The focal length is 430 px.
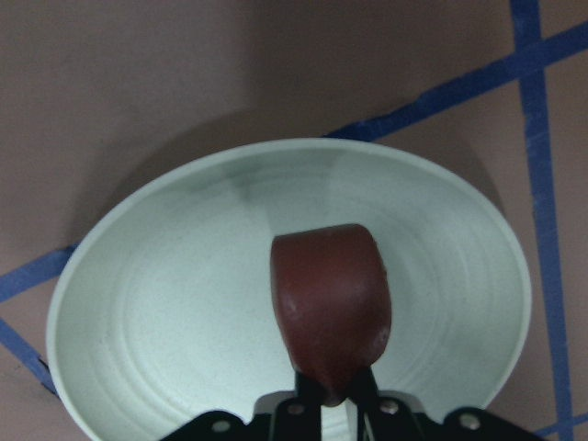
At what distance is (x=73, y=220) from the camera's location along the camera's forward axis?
6.42 inches

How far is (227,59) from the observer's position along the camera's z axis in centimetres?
14.1

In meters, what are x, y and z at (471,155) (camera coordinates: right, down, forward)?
(0.070, -0.026, 0.169)

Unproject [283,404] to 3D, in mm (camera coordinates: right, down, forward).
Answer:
(-4, 49, 115)

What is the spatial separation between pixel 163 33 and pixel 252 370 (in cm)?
15.5

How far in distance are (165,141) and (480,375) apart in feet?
0.583

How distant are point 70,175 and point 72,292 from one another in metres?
0.042

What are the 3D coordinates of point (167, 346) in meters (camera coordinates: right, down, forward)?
(-0.059, 0.057, 0.196)

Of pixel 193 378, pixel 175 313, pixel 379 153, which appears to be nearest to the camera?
pixel 379 153

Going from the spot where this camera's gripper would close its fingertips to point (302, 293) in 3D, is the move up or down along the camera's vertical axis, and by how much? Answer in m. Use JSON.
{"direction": "up", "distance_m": 0.035}

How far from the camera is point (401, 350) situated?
214 mm

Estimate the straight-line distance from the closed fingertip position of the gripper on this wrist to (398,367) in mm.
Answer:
73

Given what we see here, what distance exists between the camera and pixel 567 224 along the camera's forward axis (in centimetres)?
19.1

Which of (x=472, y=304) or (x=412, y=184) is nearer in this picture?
(x=412, y=184)

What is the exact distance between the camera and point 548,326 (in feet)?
0.730

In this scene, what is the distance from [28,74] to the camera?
0.136 metres

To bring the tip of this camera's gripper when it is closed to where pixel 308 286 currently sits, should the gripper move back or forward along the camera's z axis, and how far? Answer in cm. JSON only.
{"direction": "back", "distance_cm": 2.7}

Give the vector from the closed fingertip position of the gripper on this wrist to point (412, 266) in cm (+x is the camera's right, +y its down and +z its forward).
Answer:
(3.9, -3.8, 2.9)

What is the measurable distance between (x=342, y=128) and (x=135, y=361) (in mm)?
139

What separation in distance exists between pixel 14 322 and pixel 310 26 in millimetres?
172

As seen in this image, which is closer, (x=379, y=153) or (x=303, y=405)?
(x=303, y=405)

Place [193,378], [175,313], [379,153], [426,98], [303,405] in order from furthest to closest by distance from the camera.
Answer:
[193,378]
[175,313]
[426,98]
[379,153]
[303,405]

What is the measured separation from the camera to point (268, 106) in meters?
0.150

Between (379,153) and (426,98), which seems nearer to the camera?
(379,153)

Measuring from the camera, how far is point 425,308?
20.2 cm

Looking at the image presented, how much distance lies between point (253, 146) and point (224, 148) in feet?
0.098

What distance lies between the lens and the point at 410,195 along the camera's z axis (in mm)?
163
